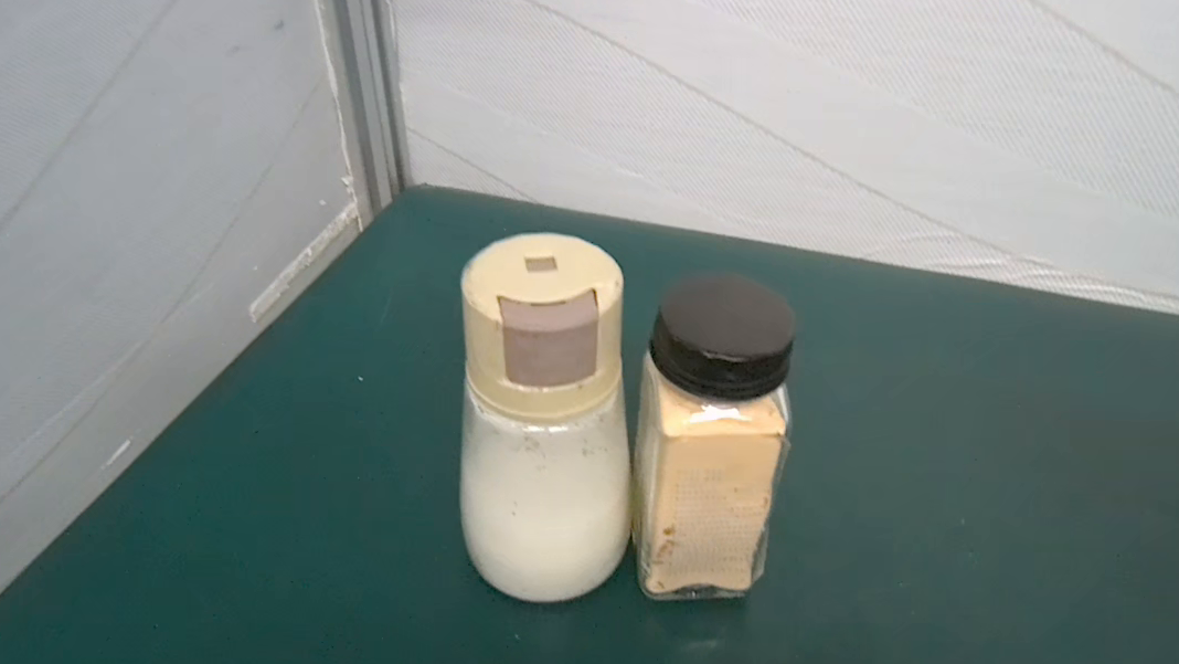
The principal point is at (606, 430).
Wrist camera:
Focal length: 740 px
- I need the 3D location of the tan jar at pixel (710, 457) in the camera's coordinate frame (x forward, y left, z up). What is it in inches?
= 9.0, -1.4, -0.5
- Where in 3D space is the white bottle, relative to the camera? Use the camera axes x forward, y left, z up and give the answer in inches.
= 9.2, 0.6, -0.6
